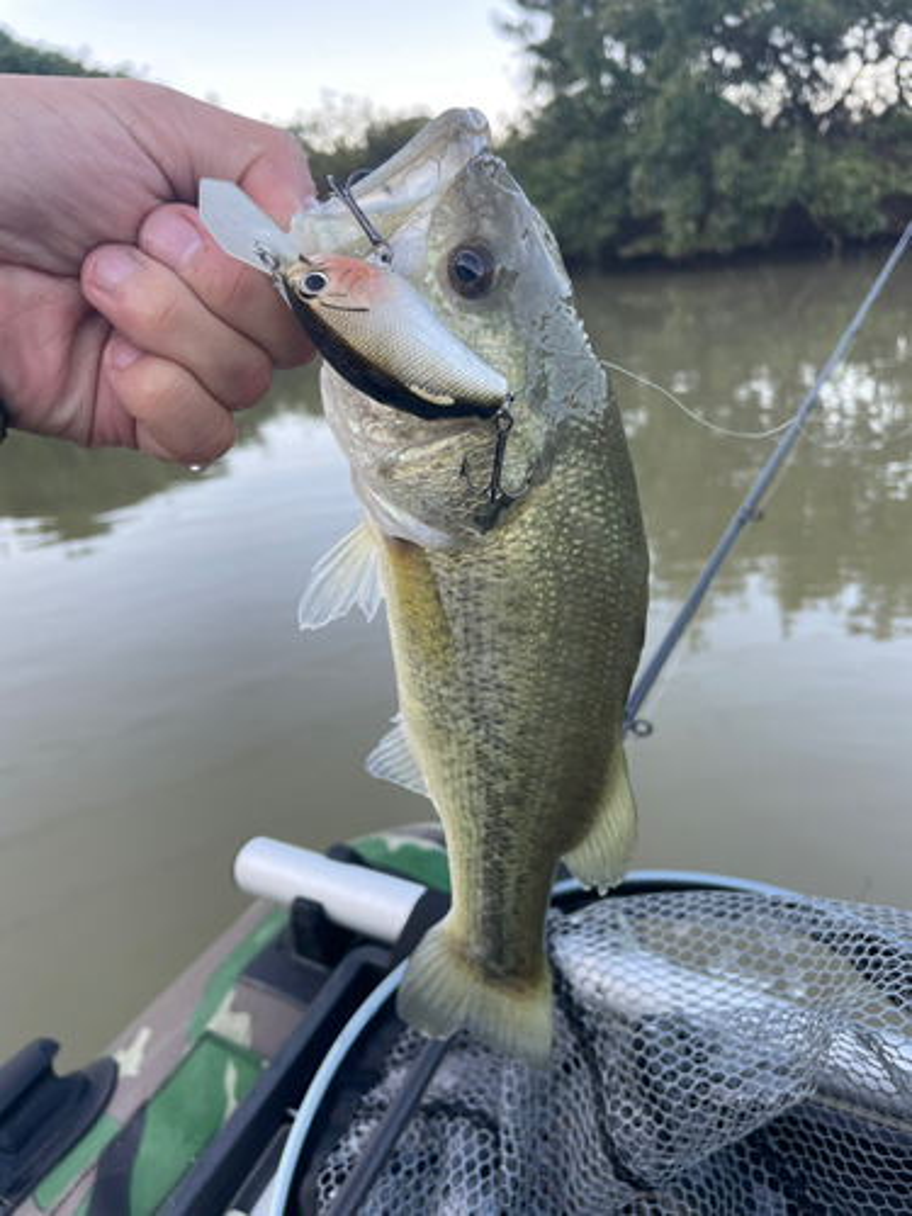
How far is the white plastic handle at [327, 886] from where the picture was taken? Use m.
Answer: 0.52 m
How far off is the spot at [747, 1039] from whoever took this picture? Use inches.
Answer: 16 in
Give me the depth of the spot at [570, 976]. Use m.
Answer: 0.44 m
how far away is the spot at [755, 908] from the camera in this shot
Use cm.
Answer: 44 cm
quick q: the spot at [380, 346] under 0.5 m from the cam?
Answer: Yes
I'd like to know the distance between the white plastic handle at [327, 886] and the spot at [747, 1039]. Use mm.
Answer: 231 mm
